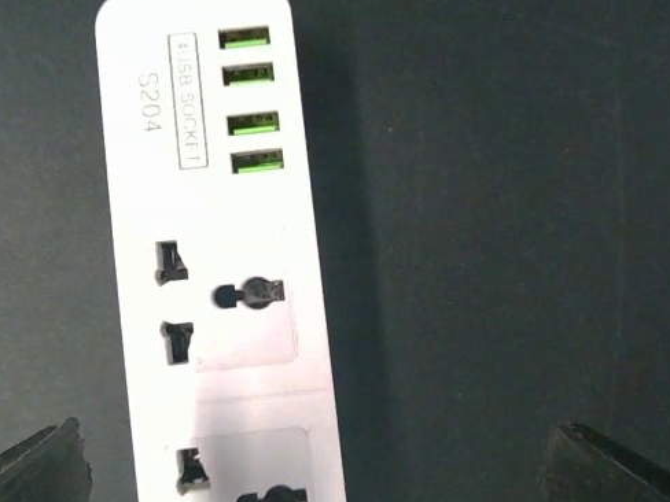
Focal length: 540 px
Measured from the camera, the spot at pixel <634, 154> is 17.0 centimetres away.
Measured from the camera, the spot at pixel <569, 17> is 17.1 centimetres away.
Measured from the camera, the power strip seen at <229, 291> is 12.7 centimetres away.
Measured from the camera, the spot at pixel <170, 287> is 12.6 centimetres away.
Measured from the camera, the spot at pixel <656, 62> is 17.3 centimetres away.
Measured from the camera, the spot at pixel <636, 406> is 16.4 centimetres away.
